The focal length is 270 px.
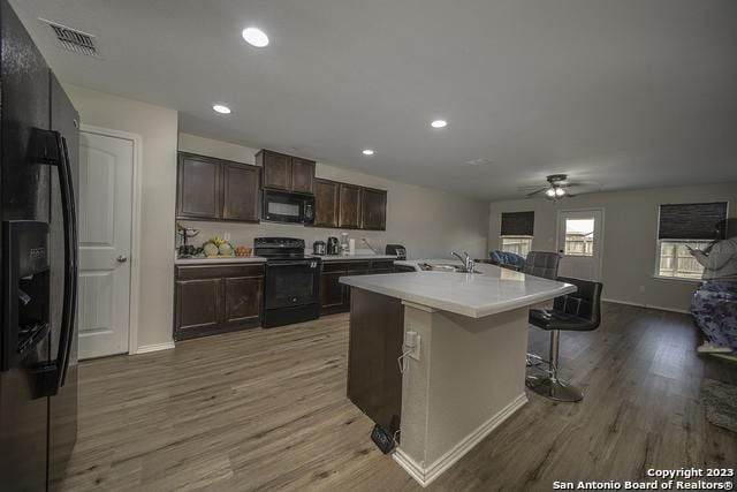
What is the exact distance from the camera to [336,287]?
429 cm

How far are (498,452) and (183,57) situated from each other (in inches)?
130

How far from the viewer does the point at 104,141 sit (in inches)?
98.5

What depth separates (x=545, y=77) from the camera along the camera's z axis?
2.02 meters

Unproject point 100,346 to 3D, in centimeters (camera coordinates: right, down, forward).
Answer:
(-249, 93, 254)

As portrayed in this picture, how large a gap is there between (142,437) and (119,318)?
59.1 inches

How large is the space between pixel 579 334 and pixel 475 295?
133 inches

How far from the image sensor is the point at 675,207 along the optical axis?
17.5 ft

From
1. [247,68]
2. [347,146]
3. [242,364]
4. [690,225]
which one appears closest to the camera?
[247,68]

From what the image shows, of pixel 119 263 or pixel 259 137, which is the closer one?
pixel 119 263

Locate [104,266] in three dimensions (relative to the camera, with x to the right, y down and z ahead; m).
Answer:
(-2.45, 0.19, 2.54)

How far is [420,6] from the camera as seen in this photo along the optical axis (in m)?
1.44

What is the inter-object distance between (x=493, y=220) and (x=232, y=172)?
7.25 meters

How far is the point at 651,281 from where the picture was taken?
18.2 ft

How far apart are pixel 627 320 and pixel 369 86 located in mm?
5478

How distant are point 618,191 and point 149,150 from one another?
27.0 feet

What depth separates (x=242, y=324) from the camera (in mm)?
3414

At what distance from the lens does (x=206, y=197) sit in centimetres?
340

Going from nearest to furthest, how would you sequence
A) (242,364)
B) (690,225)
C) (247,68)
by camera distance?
(247,68), (242,364), (690,225)

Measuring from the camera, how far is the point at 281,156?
397 centimetres

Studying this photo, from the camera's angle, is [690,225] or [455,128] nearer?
[455,128]

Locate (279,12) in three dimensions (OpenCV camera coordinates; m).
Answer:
(-0.49, -1.30, 1.52)

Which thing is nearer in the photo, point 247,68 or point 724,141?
point 247,68
